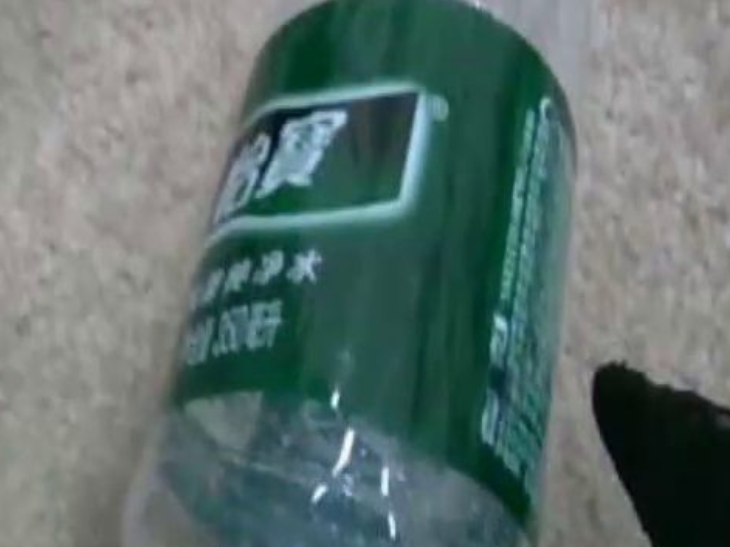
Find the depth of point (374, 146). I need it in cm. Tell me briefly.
Depth: 12.6 centimeters.
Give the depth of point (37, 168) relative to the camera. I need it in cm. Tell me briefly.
18.9 centimeters or so.
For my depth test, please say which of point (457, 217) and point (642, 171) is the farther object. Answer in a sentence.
Point (642, 171) lies farther out.
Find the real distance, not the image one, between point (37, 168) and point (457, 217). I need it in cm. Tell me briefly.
Estimated: 11.9 centimeters.
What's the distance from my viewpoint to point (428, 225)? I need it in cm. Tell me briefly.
12.2 centimeters, roughly.
